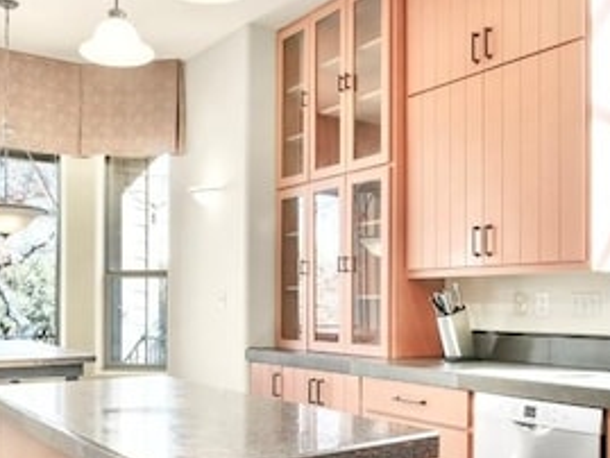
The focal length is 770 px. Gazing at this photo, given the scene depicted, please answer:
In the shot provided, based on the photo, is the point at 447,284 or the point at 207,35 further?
the point at 207,35

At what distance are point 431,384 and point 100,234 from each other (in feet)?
11.3

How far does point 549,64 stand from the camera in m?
3.11

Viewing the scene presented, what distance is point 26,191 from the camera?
5.81 meters

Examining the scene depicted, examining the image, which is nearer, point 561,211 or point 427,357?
point 561,211

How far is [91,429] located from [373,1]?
2.98 metres

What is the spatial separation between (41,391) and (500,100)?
7.02 feet

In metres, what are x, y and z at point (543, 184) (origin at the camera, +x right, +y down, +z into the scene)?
(0.97, -0.18, 3.08)

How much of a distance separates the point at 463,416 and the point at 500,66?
1493mm

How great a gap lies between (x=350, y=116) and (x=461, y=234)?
40.7 inches

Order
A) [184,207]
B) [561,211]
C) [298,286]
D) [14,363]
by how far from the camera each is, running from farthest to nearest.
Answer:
1. [184,207]
2. [298,286]
3. [14,363]
4. [561,211]

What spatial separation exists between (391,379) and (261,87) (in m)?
2.20

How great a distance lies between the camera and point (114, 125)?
546 cm

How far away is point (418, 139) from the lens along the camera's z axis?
12.3 ft

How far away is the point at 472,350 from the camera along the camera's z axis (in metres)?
3.67

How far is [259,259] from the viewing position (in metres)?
4.62

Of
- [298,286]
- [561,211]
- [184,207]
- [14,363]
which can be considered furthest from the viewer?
[184,207]

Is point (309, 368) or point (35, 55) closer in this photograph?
point (309, 368)

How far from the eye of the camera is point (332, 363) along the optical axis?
3684 mm

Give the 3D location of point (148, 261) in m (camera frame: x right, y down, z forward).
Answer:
(-1.12, 0.26, 5.78)

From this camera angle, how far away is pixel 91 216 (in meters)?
5.88

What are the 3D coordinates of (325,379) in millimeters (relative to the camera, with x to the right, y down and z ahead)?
(105, 755, 3767)

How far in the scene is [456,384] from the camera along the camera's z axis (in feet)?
9.73
